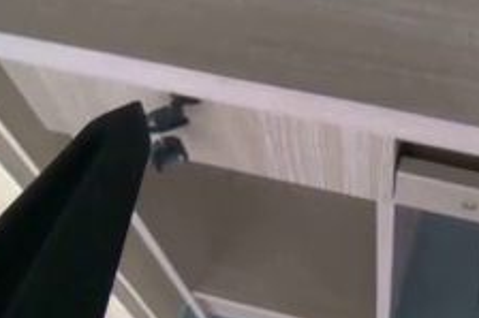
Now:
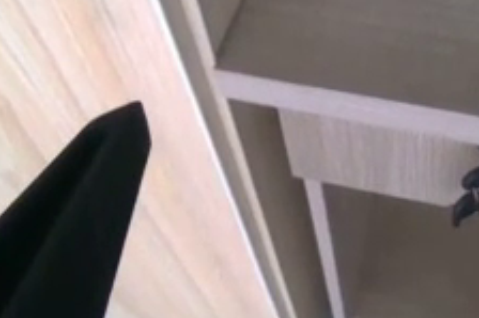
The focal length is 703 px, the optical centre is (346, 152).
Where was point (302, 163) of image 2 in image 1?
[45, 114]
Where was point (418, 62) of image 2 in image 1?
[94, 10]
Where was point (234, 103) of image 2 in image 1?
out of view
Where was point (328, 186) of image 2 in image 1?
hidden
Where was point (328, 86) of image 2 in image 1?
[5, 30]
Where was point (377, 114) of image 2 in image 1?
[52, 57]
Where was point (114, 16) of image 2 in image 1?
out of view
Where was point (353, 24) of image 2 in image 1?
out of view
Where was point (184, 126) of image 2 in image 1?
out of view
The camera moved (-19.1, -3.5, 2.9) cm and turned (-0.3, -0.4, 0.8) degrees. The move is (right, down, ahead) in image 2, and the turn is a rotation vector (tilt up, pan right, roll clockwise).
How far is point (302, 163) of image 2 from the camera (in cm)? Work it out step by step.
Same point in image 1: (45, 114)
Lens distortion: small
Corrected for the turn = (45, 114) rotated by (0.3, 0.4, -0.8) degrees = (50, 115)
Shift in x = 50 - 302 = -252 px
Pixels from centre = 50 - 346 = -296 px
Depth = (focal length · move right - pixels from centre · move ahead) / shift = (703 · (-19.1) - (-296) · 2.9) / (-252) = (-13427.3 - (-858.4)) / (-252) = -12568.9 / (-252) = 49.9 cm
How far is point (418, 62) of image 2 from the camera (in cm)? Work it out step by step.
Same point in image 1: (94, 10)
Lens distortion: small
Corrected for the turn = (94, 10) rotated by (0.3, 0.4, -0.8) degrees = (97, 10)
Shift in x = 97 - 418 = -321 px
Pixels from centre = 97 - 346 = -249 px
Depth = (focal length · move right - pixels from centre · move ahead) / shift = (703 · (-19.1) - (-249) · 2.9) / (-321) = (-13427.3 - (-722.1)) / (-321) = -12705.2 / (-321) = 39.6 cm
